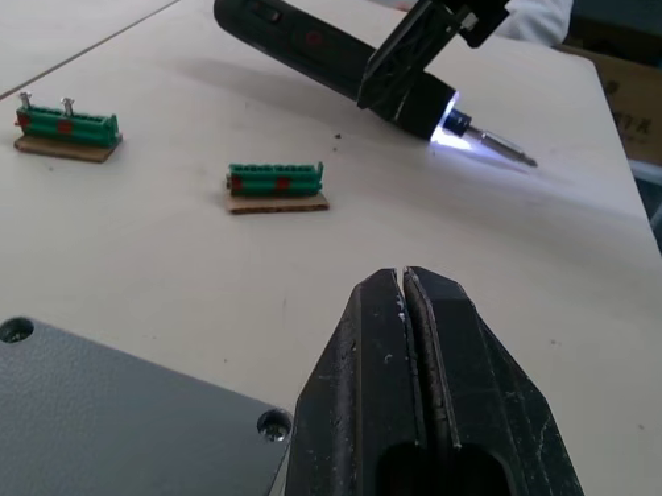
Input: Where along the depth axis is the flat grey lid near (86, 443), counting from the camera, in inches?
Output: Approx. 4.4 in.
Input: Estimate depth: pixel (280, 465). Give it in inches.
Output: Approx. 4.6 in.
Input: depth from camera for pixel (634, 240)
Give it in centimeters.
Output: Approx. 29.9 cm.
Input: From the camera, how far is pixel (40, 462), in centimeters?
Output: Approx. 10.8 cm.
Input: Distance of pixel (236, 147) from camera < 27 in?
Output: Yes.
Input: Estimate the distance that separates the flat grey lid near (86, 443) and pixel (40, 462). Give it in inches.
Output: Approx. 0.3 in.
